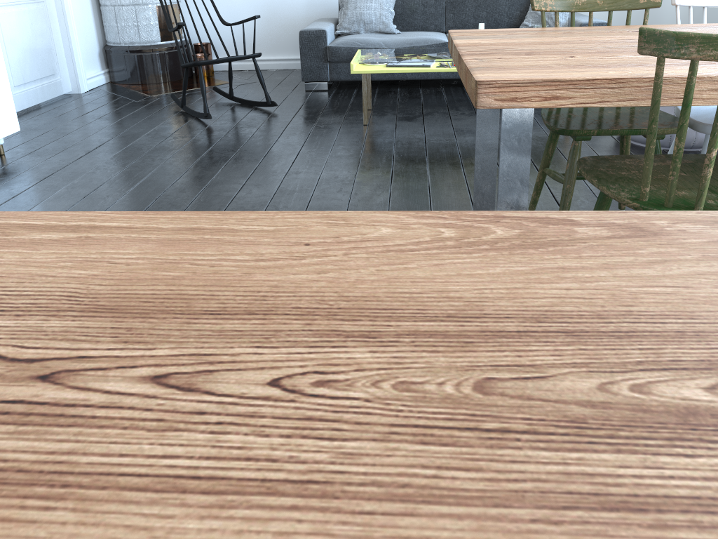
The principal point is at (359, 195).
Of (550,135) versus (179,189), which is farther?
(179,189)

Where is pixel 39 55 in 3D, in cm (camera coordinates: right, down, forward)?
(-246, -108, 476)

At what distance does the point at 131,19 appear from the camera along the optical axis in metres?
5.36

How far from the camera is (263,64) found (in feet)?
19.9

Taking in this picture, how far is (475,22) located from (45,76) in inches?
140

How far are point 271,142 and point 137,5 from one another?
2602 mm

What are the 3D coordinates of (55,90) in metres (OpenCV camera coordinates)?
(-2.44, -0.84, 4.97)

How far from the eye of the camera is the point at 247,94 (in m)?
4.95

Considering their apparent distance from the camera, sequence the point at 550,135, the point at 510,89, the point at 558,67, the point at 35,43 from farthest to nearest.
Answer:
the point at 35,43 → the point at 550,135 → the point at 558,67 → the point at 510,89

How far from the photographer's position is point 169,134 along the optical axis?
12.6 feet

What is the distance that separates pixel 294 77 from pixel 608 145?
3.11 metres

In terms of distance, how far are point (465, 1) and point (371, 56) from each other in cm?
472

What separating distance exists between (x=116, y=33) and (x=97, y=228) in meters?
5.80

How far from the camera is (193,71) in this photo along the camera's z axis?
20.2ft

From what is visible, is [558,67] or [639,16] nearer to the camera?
[558,67]

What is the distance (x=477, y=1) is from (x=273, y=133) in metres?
2.56

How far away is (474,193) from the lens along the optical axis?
229 centimetres

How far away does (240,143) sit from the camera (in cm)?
358

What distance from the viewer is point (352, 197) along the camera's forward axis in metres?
2.70

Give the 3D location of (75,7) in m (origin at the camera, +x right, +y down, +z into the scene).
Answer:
(-2.38, -1.58, 5.17)

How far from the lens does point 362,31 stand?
5218 millimetres

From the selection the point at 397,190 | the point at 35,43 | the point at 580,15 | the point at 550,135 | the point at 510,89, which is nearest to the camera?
the point at 510,89

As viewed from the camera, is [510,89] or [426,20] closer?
[510,89]
